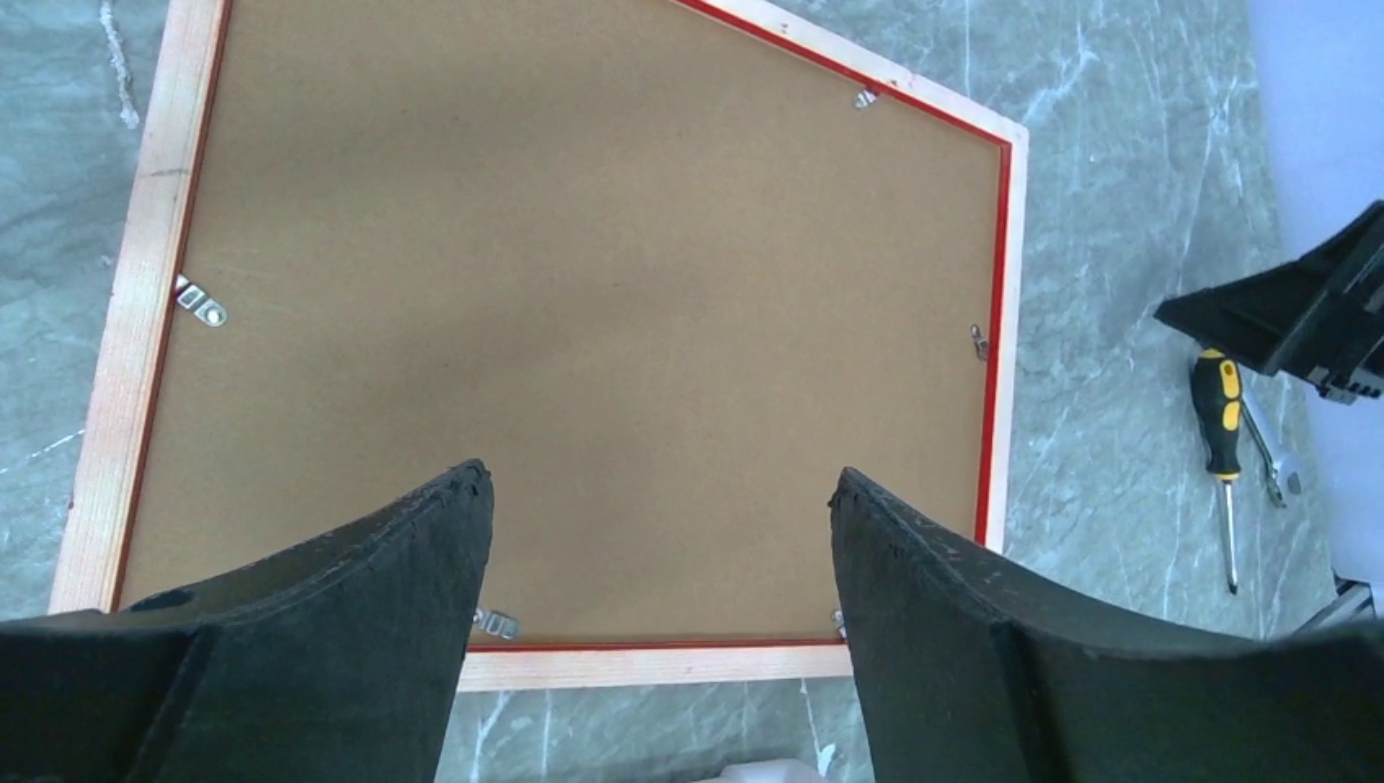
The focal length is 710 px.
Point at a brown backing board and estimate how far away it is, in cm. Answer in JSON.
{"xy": [573, 252], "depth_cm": 31.4}
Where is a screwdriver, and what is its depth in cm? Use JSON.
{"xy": [1213, 406], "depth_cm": 54.1}
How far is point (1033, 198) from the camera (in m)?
0.47
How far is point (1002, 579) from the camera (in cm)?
8.8
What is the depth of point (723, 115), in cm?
35.2
